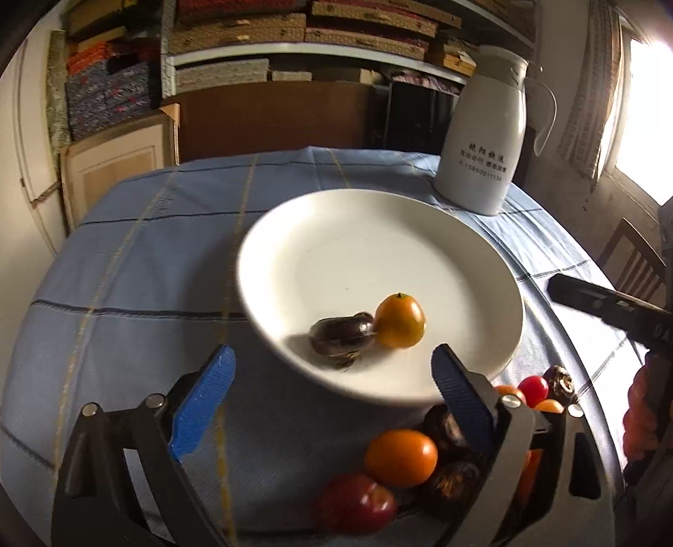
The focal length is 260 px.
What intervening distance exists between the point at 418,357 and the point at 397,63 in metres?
1.21

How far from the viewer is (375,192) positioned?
12.23 inches

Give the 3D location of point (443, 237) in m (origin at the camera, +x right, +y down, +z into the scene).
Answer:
(0.126, -0.043, 0.289)

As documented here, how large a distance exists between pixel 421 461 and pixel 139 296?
26.2cm

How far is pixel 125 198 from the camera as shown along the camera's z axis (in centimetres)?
32.7

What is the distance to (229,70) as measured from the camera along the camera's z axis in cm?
74.7

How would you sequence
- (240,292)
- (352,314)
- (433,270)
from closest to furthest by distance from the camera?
1. (240,292)
2. (352,314)
3. (433,270)

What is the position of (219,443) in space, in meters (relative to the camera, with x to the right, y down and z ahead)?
(-0.073, 0.106, 0.125)

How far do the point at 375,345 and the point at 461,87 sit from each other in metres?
1.51

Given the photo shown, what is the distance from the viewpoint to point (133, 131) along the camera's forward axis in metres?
0.68

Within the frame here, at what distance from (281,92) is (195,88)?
36.9cm

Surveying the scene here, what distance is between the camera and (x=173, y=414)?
5.9 centimetres

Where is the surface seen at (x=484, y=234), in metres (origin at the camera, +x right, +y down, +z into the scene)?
(0.220, -0.058, 0.340)

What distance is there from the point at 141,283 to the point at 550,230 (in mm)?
653

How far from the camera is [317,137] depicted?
3.253ft

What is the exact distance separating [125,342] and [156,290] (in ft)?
0.20

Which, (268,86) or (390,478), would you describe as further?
(268,86)

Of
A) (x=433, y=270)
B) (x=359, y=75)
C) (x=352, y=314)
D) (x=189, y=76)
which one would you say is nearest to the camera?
(x=352, y=314)

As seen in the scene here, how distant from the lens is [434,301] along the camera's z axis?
0.742 feet

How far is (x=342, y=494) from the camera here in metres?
0.09

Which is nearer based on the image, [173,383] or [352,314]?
[173,383]

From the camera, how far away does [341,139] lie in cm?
102.0

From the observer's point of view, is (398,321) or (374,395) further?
(398,321)
